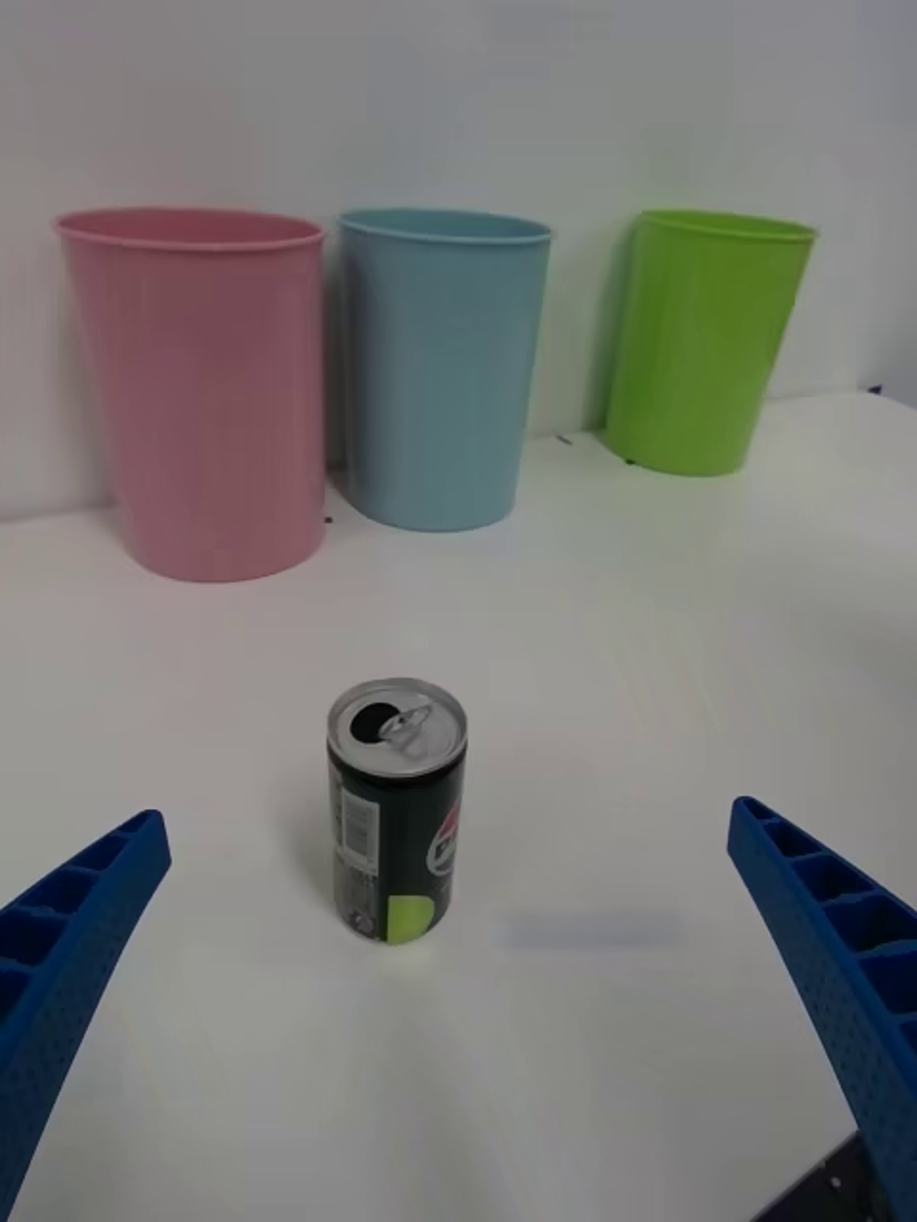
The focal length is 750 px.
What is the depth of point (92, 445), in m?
0.596
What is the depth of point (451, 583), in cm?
55.3
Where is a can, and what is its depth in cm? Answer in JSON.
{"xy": [398, 814], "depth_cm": 26.7}
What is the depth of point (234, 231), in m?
0.543
